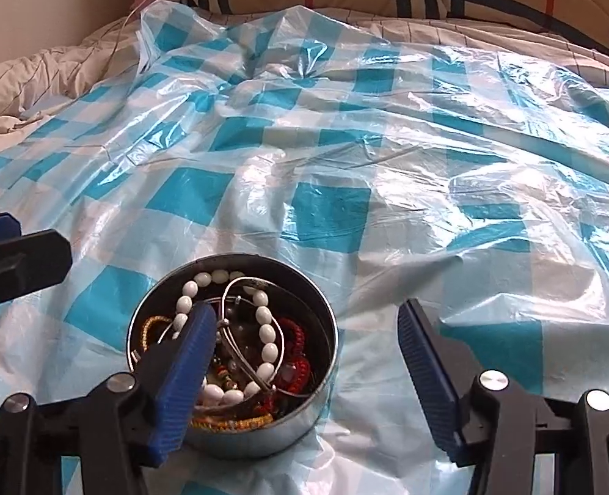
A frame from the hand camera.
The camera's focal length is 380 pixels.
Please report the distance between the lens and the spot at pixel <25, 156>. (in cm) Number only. 33.5
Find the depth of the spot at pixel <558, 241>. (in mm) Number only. 207
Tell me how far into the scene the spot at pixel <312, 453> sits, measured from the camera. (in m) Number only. 0.160
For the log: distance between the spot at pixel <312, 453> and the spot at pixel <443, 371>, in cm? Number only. 10.5
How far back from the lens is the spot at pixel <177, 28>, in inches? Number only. 24.2
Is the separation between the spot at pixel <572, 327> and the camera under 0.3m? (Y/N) Y
